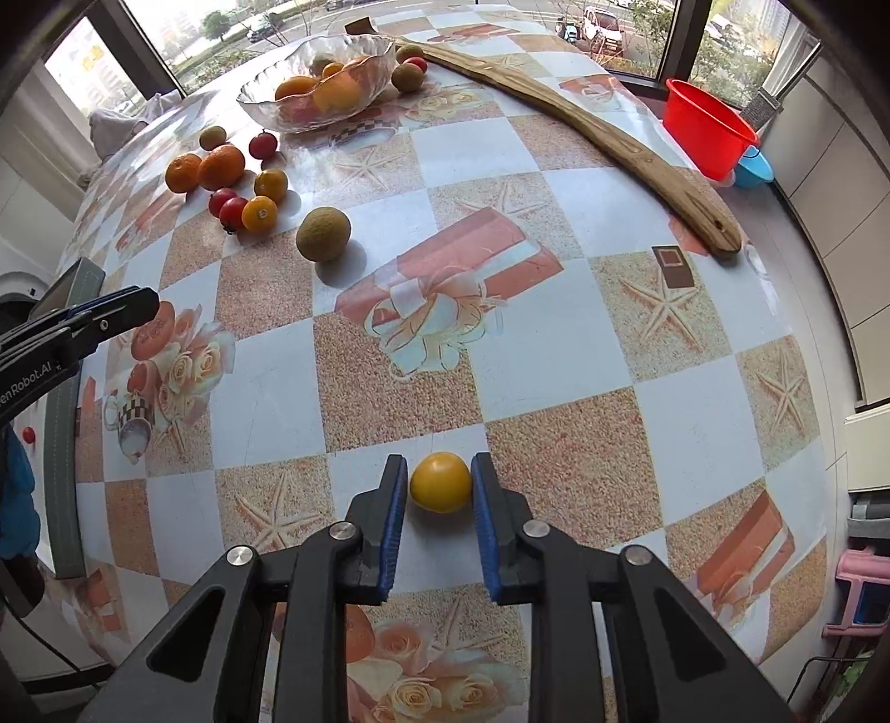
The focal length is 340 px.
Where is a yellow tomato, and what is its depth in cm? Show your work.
Position in the image: (440, 480)
Edge pixels: (440, 452), (440, 512)
Apparent size = 512 - 452 = 60 px
Physical size: about 2.1 cm
Depth = focal length * physical size / apparent size = 340 * 2.1 / 60 = 11.9 cm
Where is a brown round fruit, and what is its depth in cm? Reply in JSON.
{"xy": [214, 137], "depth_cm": 20.4}
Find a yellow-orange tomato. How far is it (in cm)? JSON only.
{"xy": [261, 212], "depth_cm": 15.9}
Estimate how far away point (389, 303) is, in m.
0.149
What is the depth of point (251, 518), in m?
0.132
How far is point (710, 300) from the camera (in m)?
0.130
